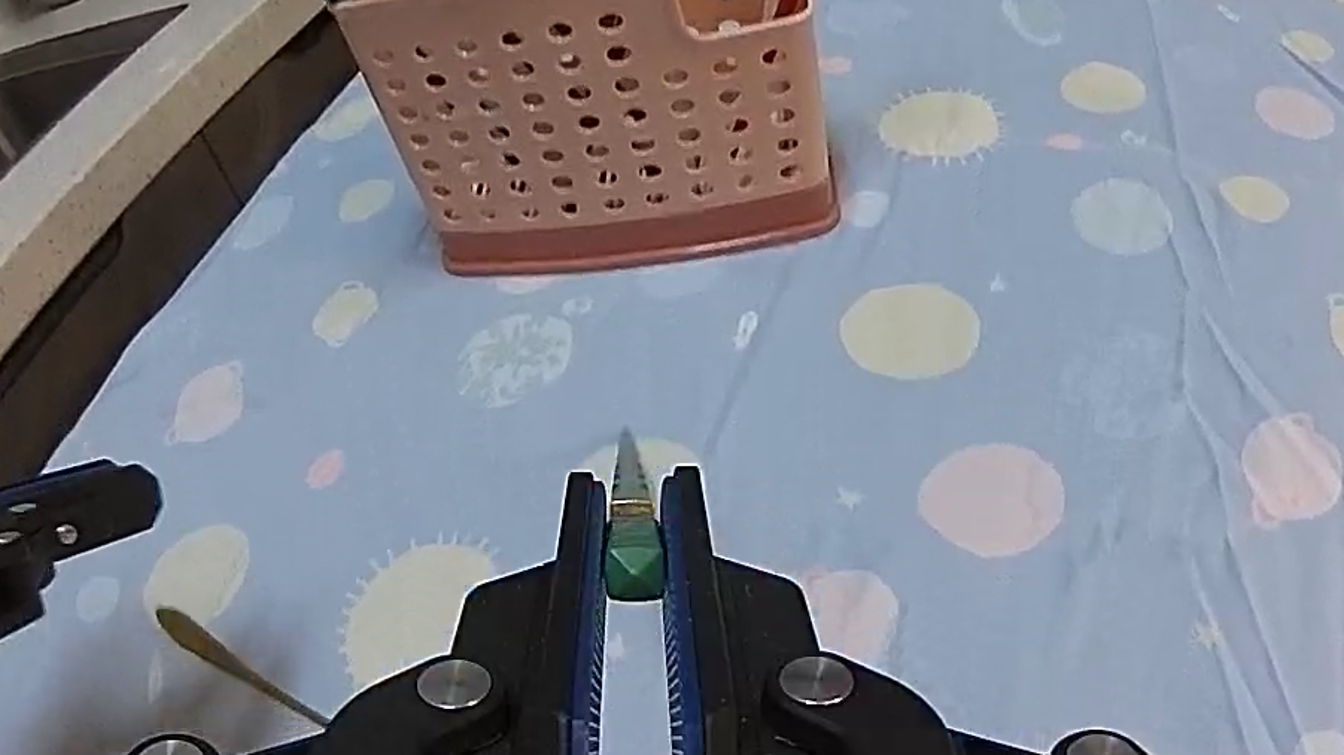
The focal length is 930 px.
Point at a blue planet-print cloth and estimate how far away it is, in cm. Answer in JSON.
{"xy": [1157, 407], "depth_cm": 28.8}
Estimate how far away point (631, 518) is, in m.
0.120
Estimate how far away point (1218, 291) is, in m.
0.316
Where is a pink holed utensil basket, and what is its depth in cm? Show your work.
Location: (602, 104)
Edges: (386, 121), (814, 47)
Span in the image = √((814 − 386)² + (121 − 47)²) = 434 px
Actual span ≈ 17.7 cm
Depth = focal length × actual span ÷ span in the image = 930 × 17.7 ÷ 434 = 37.9 cm
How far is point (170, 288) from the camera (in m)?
0.580
